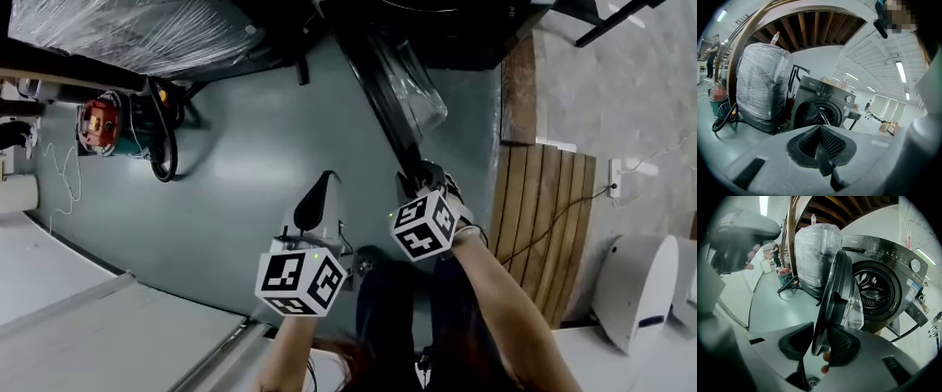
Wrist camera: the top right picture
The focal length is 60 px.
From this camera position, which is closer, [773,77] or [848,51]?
[773,77]

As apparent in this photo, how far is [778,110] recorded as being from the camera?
0.68m

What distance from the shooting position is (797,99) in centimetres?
51.4

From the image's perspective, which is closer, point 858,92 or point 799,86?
point 799,86

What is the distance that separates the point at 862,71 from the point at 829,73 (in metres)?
2.48

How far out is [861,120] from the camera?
288.0 cm

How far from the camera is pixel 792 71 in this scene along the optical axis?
3.907 ft

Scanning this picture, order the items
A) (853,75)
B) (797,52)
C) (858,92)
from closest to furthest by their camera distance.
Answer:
1. (797,52)
2. (853,75)
3. (858,92)

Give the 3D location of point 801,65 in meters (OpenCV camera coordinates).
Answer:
(-0.578, -0.983, 1.640)

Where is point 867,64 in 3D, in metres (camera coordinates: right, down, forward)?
(2.307, -1.518, 2.080)

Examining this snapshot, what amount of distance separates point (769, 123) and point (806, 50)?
2.04 metres

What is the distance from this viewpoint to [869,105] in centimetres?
438.6

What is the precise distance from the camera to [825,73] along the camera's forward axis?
1857mm

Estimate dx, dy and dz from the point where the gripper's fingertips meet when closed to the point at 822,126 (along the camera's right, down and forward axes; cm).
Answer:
(-0.3, 0.1, -1.5)

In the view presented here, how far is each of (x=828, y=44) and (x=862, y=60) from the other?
1.76 metres

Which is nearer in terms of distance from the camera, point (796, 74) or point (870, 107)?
point (796, 74)

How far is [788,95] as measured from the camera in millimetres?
1272

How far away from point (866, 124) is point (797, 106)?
367.8cm

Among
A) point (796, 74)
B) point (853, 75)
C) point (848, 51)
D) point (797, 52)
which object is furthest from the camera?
point (853, 75)

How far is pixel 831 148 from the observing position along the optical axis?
0.07 metres

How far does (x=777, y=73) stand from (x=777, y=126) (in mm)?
711

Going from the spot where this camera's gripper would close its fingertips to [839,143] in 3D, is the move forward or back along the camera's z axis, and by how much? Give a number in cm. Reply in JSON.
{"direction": "back", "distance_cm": 5.2}

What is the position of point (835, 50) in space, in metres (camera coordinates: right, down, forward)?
(0.559, -1.629, 1.658)

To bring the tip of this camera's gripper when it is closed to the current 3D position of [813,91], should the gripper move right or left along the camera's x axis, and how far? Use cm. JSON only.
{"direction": "left", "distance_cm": 6.2}

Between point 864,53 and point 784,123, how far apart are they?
10.525 feet

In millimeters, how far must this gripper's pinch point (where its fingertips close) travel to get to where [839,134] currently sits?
46

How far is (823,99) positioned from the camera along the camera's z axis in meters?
0.52
